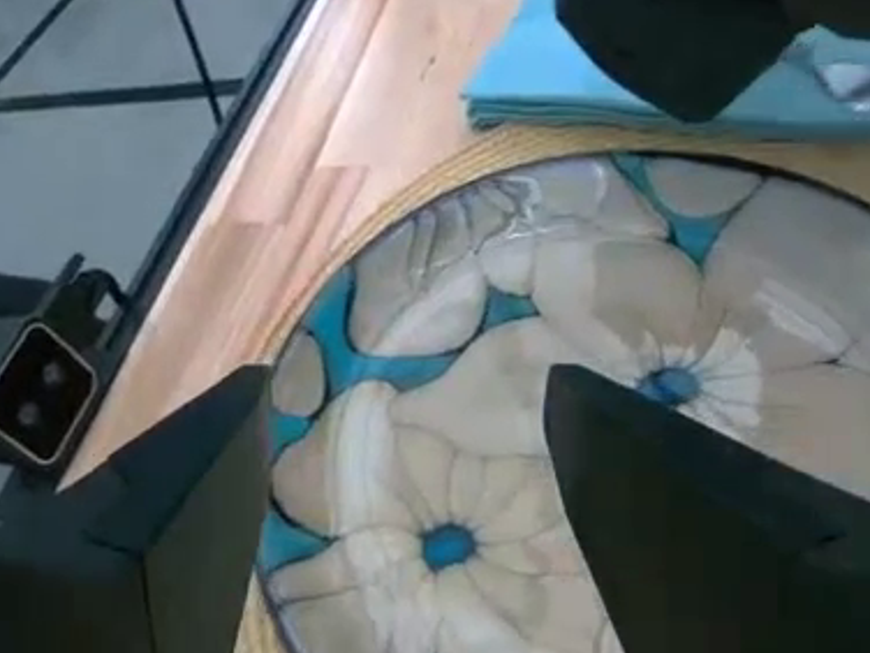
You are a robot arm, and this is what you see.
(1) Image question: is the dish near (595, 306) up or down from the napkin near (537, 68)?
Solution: down
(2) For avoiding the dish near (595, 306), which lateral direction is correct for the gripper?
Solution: left
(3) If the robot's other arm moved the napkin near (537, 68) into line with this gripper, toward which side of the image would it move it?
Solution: left
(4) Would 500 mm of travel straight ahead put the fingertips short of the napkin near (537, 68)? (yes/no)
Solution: No
